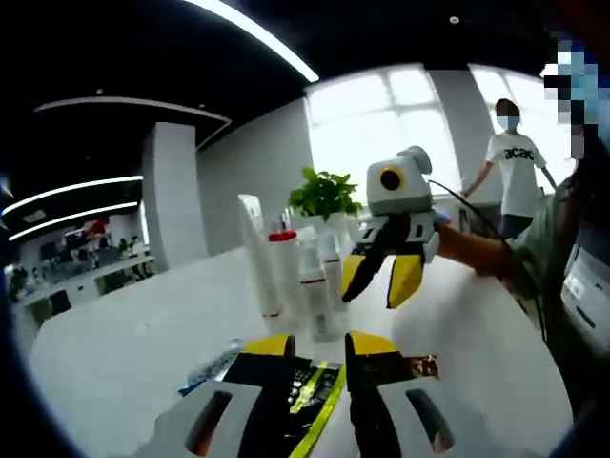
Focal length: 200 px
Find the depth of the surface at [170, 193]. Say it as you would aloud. two hundred twenty-two centimetres
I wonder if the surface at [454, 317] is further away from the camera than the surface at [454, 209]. no
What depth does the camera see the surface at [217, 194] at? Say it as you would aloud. three hundred thirty-eight centimetres
